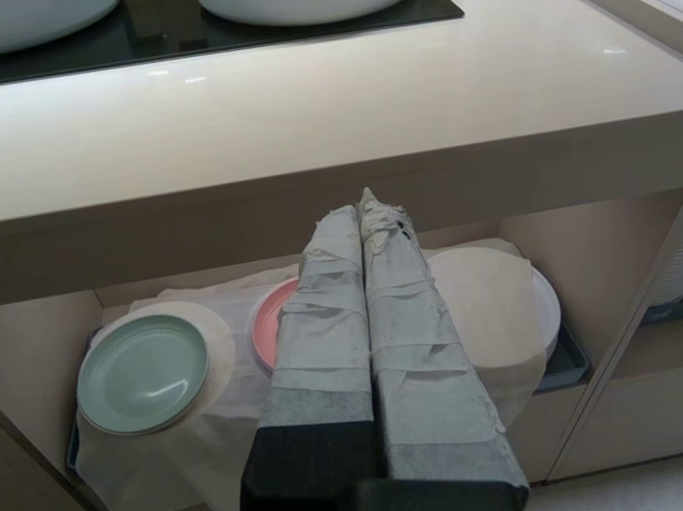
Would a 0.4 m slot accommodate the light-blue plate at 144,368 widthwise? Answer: Yes.
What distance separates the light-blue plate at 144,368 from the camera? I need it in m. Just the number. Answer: 0.771
